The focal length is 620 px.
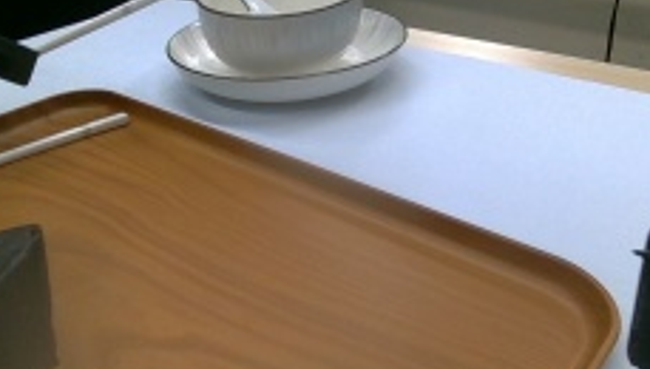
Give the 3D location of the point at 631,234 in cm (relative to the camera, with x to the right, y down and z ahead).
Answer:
(14.3, 2.4, 29.7)

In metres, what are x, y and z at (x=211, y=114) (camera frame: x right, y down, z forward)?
(-0.079, -0.048, 0.423)

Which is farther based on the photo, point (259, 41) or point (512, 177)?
point (259, 41)

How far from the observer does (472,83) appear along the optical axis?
45.0cm

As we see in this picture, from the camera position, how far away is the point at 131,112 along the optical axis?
1.346 ft

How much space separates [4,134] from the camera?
1.293 feet

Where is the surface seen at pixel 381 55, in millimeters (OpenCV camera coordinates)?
(38, -87, 424)

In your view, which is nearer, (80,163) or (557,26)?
(80,163)

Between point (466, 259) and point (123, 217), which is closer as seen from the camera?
point (466, 259)

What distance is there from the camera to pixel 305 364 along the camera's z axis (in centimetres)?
22.4

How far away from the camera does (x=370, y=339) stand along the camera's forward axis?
0.772ft

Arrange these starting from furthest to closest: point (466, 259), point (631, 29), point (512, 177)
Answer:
1. point (631, 29)
2. point (512, 177)
3. point (466, 259)

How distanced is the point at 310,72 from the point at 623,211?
0.665 feet

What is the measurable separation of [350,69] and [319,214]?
13.4 centimetres

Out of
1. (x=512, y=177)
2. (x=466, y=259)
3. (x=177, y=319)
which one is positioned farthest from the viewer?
(x=512, y=177)

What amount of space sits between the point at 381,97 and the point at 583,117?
130 mm

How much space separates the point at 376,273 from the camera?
0.879 ft

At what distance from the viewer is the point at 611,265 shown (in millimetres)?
277

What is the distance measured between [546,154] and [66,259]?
0.868 ft

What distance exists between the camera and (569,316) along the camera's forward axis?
24.4 centimetres

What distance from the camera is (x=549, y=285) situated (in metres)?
0.257

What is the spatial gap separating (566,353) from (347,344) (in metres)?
0.080

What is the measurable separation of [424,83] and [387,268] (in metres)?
0.217
